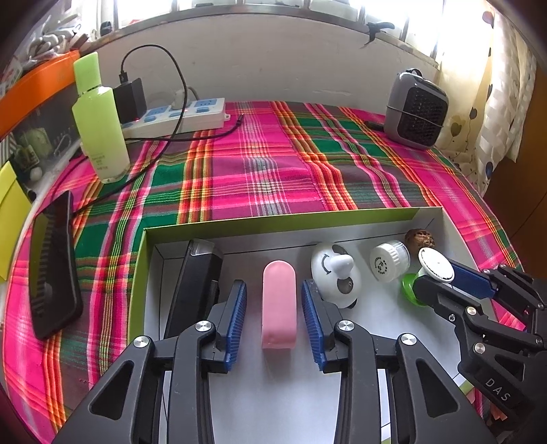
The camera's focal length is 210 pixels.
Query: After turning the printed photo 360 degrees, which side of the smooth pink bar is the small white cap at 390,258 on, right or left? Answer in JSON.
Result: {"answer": "right"}
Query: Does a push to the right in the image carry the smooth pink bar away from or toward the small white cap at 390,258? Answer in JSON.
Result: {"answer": "toward"}
